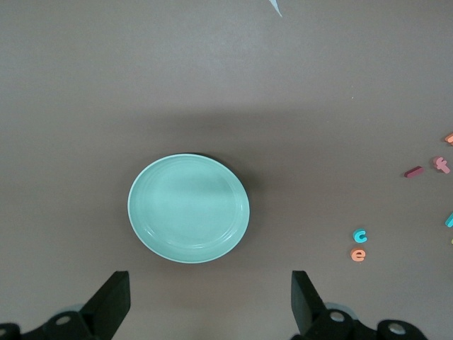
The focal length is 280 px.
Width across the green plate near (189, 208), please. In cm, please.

approximately 19.7 centimeters

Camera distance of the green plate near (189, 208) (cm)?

approximately 46.9 centimeters

